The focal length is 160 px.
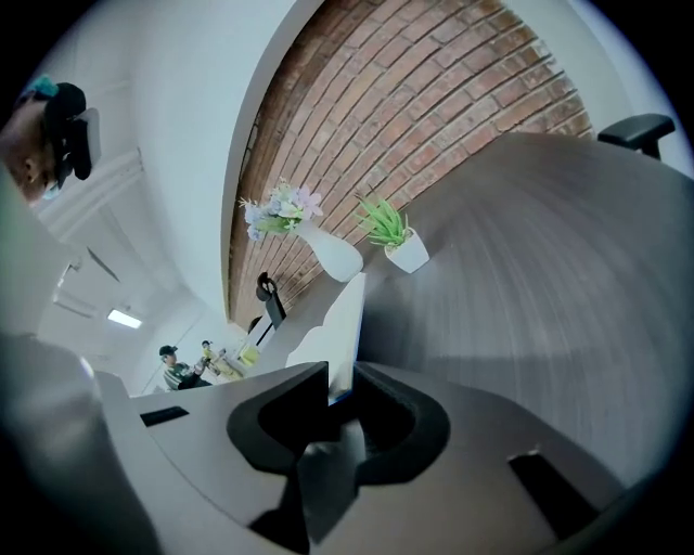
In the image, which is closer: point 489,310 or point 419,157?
point 489,310

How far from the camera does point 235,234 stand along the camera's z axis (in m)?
1.077

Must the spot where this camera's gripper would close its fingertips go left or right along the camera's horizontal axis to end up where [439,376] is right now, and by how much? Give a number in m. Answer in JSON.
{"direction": "right", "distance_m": 0.084}

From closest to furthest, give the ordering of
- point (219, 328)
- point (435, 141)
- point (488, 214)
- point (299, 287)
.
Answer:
point (488, 214) → point (435, 141) → point (299, 287) → point (219, 328)

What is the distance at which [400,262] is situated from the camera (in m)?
0.235

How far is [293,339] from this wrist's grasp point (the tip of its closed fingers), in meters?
0.433

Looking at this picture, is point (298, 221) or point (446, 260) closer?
point (446, 260)

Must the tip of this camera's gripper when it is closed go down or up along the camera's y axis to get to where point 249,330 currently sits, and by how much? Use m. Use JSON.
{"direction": "down", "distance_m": 0.401}

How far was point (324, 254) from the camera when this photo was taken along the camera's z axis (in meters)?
0.427

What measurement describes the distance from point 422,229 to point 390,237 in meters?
0.138

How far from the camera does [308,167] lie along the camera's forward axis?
57.5 cm

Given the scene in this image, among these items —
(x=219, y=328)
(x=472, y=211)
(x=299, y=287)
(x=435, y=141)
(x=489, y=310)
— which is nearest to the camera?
(x=489, y=310)

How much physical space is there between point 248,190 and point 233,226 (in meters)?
0.386

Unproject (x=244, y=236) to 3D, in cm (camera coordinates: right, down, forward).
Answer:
(-71.7, -32.8, 105.9)

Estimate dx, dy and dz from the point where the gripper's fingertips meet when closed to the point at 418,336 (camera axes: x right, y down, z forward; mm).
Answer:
(83, 3, 48)

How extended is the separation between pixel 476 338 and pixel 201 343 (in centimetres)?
472.4

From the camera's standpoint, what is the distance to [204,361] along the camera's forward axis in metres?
2.824

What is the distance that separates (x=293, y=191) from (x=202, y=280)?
2.423 m

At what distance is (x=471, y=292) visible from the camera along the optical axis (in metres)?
0.135

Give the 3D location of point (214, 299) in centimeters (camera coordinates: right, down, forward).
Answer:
(-223.0, 30.6, 238.7)

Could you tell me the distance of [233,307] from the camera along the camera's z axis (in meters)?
2.556

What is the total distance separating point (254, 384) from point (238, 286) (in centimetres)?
210.2

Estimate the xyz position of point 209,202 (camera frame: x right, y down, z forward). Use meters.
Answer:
(-0.772, -0.463, 0.734)

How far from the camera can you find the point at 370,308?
0.269 metres

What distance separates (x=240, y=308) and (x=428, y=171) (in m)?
2.892

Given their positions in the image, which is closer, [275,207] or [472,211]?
[472,211]

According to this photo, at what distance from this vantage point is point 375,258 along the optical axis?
415 mm
